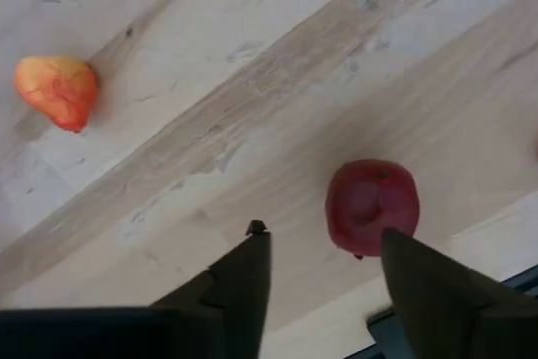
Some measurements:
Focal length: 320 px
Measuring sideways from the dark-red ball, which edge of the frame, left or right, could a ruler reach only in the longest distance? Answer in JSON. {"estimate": "left"}
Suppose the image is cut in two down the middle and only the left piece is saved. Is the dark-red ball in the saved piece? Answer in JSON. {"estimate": "no"}
